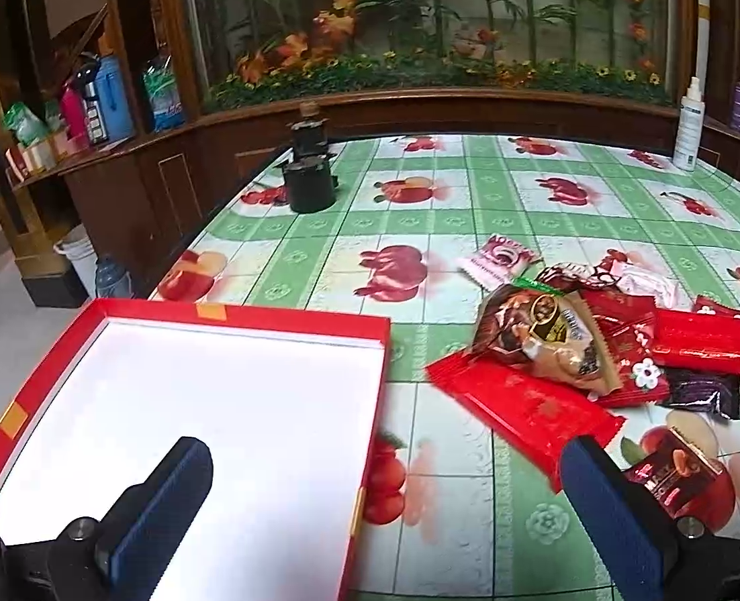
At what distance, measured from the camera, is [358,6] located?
109.6 cm

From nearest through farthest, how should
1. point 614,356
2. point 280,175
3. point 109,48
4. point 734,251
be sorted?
point 614,356
point 734,251
point 280,175
point 109,48

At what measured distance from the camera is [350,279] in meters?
0.361

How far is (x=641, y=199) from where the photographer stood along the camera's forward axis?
45.4cm

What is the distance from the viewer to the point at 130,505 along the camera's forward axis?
7.0cm

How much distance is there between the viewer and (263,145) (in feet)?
4.458

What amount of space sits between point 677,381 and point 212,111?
1.564 metres

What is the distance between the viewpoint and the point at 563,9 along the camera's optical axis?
40.99 inches

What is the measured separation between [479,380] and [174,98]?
152.6 cm

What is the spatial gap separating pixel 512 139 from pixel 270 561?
2.280ft

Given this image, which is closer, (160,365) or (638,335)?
(638,335)

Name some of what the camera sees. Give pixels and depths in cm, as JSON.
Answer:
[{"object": "empty red box", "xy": [37, 390], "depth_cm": 23.7}]

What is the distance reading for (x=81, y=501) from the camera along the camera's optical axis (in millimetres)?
187

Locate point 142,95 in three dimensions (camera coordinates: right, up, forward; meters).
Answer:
(-0.869, 0.788, 1.267)

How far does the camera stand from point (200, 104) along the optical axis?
1323 mm

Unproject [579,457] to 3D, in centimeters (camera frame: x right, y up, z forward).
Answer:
(5.3, -4.0, 9.0)

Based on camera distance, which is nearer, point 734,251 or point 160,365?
point 160,365

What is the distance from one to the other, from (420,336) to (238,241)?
0.256 m
